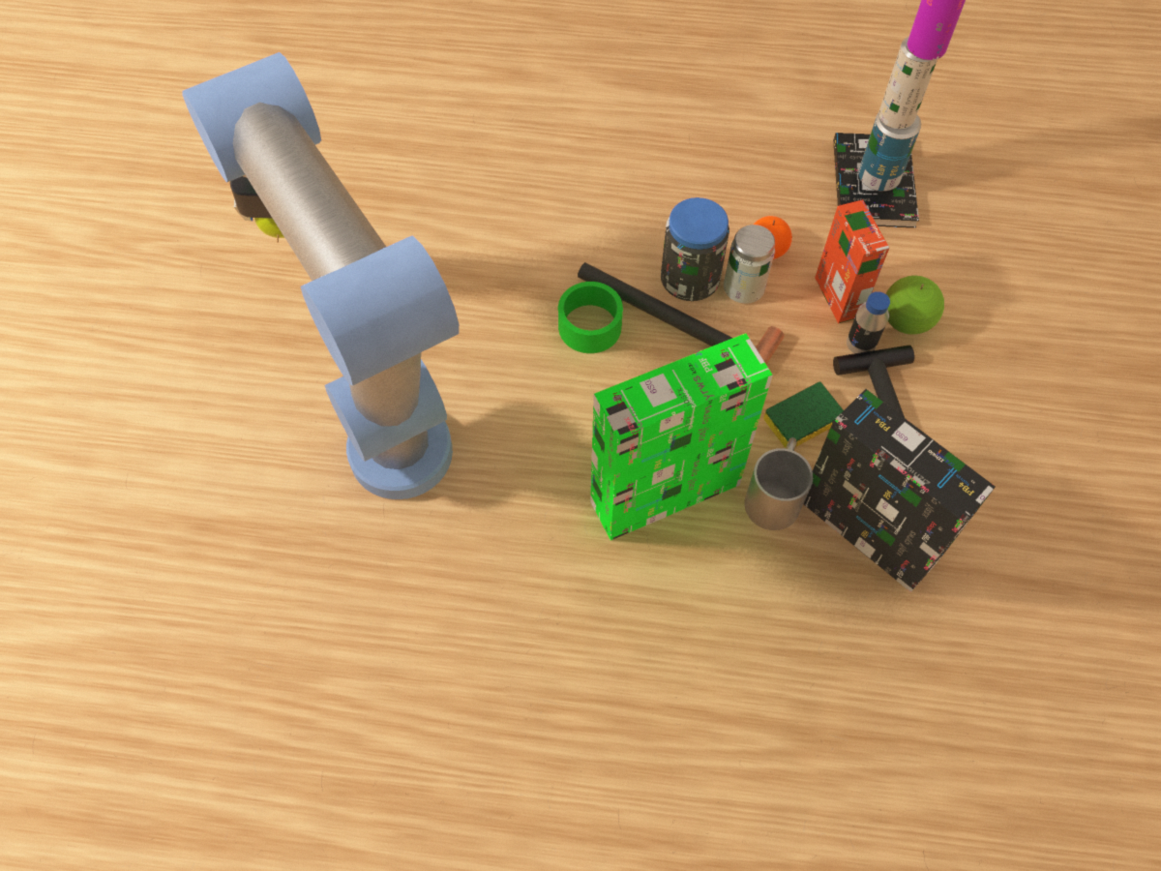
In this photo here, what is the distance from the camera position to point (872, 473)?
4.279 feet

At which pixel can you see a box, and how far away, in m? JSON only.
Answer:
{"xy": [850, 260], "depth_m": 1.521}

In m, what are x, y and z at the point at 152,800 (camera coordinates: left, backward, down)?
(0.500, -1.299, 0.427)

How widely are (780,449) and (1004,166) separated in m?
0.701

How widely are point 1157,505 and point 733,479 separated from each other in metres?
0.570

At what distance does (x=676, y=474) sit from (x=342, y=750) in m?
0.520

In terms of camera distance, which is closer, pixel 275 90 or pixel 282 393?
pixel 275 90

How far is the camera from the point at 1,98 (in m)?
1.824

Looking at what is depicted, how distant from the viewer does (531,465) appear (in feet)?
4.953

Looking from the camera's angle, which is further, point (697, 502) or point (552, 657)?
point (697, 502)

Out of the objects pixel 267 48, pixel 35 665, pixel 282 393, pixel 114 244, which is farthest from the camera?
pixel 267 48

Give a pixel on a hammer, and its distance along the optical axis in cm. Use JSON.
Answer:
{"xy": [675, 315], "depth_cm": 159.7}

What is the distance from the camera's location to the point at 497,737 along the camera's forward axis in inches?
52.57

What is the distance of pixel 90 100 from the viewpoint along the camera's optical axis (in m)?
1.823

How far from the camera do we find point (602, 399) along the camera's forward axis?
122.9cm

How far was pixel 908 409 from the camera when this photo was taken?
1.553m

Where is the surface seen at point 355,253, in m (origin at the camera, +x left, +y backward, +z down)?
(0.215, -1.065, -0.175)

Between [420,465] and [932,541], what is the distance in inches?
25.62

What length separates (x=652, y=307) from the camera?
160.6 centimetres
